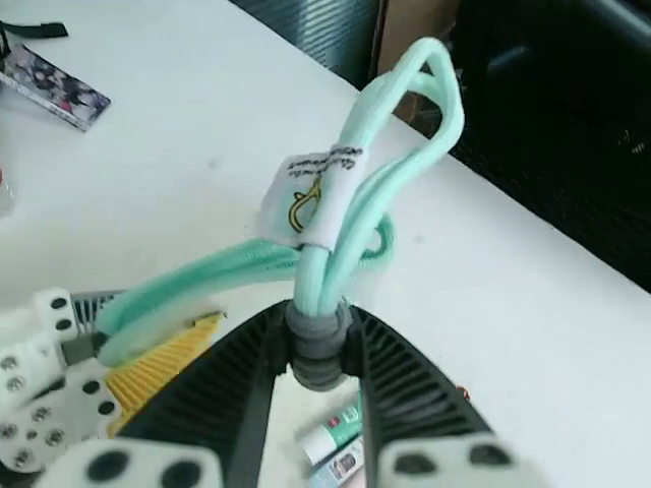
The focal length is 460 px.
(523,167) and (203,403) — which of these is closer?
(203,403)

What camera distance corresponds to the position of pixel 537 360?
0.412 metres

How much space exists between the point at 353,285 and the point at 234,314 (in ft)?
0.358

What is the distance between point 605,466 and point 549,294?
0.502 feet

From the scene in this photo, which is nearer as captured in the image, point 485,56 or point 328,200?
point 328,200

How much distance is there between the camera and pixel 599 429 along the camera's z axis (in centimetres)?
38.9

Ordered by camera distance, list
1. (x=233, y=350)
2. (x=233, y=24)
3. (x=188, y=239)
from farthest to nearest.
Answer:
(x=233, y=24) → (x=188, y=239) → (x=233, y=350)

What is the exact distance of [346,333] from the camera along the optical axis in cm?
12.9

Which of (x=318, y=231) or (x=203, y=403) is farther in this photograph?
(x=318, y=231)

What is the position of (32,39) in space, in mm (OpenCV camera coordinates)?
(-338, -229, 509)

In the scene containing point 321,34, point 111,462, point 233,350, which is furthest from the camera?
point 321,34

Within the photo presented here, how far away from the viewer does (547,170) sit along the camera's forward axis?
618 mm

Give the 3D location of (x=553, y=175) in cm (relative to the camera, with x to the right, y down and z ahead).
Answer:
(29.2, -9.3, 61.6)

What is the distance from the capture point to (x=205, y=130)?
484 mm

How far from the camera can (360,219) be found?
13.1 centimetres

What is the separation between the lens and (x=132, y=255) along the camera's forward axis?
39.9 centimetres

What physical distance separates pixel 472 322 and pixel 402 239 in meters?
0.103

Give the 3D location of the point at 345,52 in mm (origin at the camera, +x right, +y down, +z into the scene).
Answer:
(26, -510, 1220)

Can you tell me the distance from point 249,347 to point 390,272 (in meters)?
0.324

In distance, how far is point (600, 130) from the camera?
1.727 feet

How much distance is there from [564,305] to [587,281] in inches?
1.74

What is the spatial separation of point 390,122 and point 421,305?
230mm

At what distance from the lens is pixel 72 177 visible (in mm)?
429
